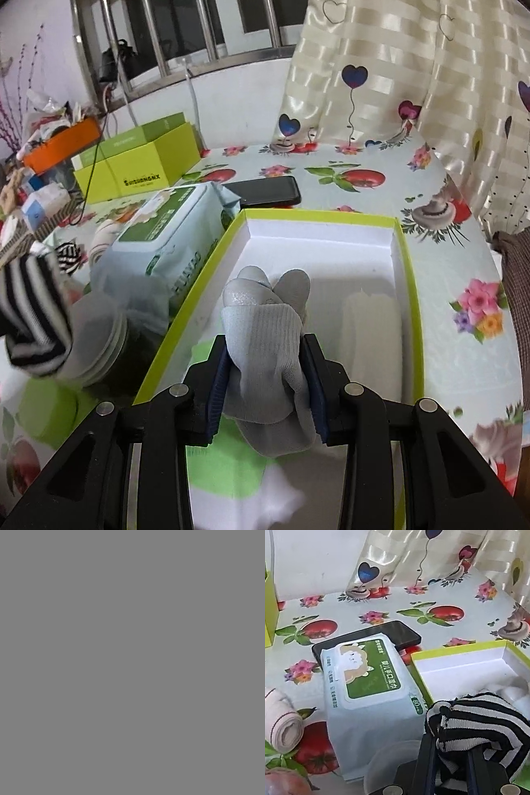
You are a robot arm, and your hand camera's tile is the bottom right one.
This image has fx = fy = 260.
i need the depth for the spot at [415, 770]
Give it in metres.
0.091
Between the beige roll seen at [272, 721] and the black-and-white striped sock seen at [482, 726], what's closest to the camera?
black-and-white striped sock
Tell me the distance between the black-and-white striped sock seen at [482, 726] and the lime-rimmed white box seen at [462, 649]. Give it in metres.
0.239
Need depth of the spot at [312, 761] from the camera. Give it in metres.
0.235
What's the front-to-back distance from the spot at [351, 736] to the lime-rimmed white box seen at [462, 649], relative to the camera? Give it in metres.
0.137
